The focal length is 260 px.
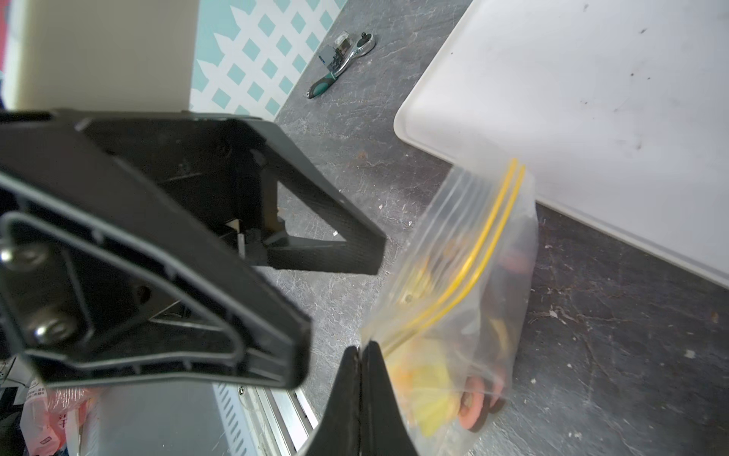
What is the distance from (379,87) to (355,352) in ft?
1.286

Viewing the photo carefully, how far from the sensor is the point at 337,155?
1.313 ft

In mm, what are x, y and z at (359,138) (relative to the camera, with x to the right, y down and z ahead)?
(2, -116, 385)

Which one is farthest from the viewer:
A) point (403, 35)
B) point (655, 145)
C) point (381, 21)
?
point (381, 21)

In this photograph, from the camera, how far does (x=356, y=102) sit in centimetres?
42.0

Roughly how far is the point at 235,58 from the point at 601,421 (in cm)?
72.2

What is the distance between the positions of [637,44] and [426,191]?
0.206 metres

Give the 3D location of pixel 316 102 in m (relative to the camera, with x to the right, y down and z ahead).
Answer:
(-0.080, -0.213, 0.494)

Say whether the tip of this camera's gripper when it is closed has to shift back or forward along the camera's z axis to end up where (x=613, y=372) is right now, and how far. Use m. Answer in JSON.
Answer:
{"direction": "forward", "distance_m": 0.069}

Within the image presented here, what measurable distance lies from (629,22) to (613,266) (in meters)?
0.207

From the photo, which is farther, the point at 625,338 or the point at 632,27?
the point at 632,27

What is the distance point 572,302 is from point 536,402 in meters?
0.071

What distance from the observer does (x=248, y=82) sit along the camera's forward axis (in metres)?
0.581

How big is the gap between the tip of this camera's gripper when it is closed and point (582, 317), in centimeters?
18.1

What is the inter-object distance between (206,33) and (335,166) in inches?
15.45

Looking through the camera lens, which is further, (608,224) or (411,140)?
(411,140)

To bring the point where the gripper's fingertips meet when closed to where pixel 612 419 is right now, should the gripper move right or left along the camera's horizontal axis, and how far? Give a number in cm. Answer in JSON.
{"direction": "right", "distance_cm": 15.7}

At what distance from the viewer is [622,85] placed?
212 mm

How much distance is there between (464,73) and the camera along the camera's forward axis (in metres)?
0.309

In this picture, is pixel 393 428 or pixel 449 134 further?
pixel 449 134

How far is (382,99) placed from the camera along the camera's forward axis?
0.385 meters

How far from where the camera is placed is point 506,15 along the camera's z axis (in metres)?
0.303

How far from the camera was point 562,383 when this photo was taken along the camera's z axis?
17.6 centimetres

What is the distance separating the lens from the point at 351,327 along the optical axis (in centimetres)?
28.4

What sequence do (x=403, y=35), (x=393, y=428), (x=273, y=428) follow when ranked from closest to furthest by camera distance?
1. (x=393, y=428)
2. (x=273, y=428)
3. (x=403, y=35)

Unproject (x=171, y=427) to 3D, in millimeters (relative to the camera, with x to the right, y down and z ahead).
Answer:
(-293, 303, 401)

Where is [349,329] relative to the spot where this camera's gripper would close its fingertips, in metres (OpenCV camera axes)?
(-0.010, 0.062, 0.188)
